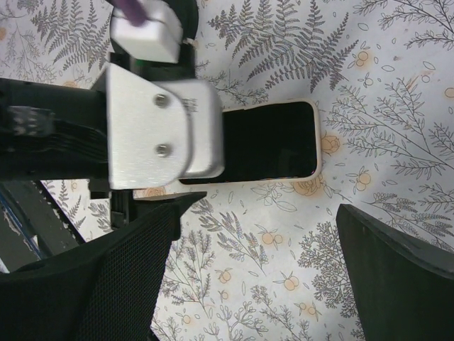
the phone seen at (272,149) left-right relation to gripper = right
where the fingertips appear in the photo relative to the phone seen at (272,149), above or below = below
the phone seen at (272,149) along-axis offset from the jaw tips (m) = 0.12
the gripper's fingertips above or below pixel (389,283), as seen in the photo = above
